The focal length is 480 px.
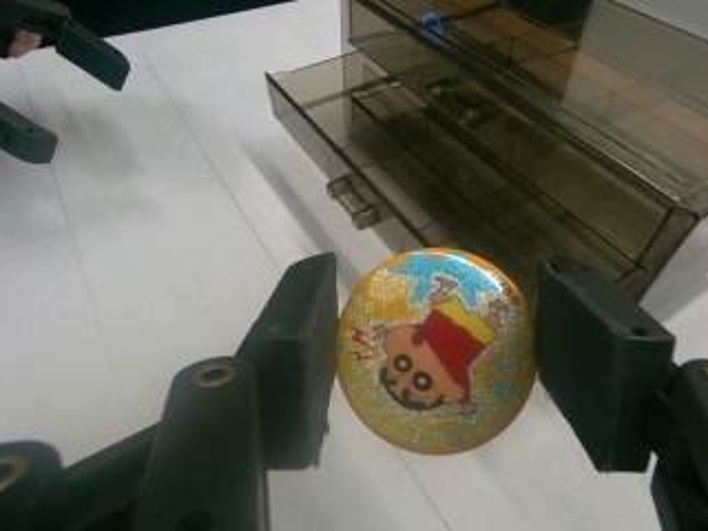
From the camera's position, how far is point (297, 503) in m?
0.19

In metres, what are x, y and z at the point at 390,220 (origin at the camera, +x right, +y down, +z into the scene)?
(0.017, -0.020, 0.214)

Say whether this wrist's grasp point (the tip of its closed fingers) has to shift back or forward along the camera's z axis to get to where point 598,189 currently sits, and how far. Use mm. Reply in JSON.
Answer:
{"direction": "forward", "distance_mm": 60}

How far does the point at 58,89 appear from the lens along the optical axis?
0.40 m

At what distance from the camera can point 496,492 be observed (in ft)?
0.62

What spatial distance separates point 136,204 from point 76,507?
0.28 m

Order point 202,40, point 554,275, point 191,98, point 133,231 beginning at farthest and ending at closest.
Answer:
point 202,40 > point 191,98 > point 133,231 > point 554,275

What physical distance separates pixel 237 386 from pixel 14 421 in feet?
0.68

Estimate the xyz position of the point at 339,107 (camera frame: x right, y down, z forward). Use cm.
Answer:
(-0.9, -10.5, 32.0)

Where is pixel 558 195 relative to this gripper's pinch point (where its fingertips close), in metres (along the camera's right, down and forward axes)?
(0.066, -0.035, 0.080)

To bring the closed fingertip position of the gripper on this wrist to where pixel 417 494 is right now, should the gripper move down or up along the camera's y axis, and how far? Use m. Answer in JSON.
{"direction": "down", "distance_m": 0.085}

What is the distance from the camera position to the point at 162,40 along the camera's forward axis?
1.501 ft

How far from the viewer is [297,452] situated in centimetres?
7.4

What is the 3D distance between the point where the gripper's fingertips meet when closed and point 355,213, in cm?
11.7

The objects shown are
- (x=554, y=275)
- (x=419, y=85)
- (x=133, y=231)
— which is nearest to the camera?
(x=554, y=275)

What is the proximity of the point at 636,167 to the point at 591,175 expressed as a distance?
17 millimetres

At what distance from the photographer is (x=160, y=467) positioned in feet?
0.17

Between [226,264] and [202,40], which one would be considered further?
[202,40]

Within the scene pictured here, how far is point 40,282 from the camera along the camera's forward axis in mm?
271

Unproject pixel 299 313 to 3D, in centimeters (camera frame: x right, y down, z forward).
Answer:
(-0.8, 0.8, 7.8)

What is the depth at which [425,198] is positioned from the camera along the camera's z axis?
0.902 ft

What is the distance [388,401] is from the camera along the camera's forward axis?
0.276 feet

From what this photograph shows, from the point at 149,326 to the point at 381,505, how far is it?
144mm

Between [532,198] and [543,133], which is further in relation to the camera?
[532,198]

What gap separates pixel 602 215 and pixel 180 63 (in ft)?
1.26

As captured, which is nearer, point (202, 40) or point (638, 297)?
point (638, 297)

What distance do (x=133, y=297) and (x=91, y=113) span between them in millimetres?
192
